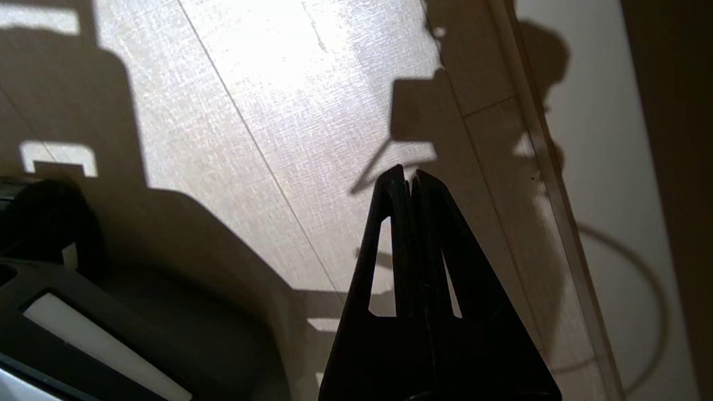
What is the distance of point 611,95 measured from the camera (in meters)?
0.342

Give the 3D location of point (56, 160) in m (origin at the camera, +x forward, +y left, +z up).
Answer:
(0.466, 0.308, 0.041)

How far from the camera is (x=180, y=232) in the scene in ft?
1.617

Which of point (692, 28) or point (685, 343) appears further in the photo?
point (685, 343)

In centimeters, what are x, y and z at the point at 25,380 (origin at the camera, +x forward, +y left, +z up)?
(24.6, 17.8, -9.7)

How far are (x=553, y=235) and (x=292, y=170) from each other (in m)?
0.292

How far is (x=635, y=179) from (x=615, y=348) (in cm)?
19.6

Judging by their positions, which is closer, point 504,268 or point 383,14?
point 383,14

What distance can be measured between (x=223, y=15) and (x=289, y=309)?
32.5cm

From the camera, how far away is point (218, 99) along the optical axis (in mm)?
436

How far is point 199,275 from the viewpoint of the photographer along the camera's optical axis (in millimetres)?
513

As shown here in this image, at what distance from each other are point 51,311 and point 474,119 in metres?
0.372

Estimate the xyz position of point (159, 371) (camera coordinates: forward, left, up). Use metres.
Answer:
(0.308, 0.134, -0.117)

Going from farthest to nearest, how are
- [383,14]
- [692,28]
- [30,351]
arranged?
[383,14]
[692,28]
[30,351]

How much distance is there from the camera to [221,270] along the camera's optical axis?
0.510 meters

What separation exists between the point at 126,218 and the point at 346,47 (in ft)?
0.986

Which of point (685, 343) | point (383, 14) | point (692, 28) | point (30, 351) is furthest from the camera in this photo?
point (685, 343)

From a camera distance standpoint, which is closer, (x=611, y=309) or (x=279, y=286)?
(x=611, y=309)

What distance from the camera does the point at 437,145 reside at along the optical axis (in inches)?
17.45

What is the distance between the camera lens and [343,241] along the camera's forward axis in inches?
19.32

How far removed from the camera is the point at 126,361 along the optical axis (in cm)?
29.4

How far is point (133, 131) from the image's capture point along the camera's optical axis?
0.452 m

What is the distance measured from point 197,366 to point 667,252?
1.396 feet
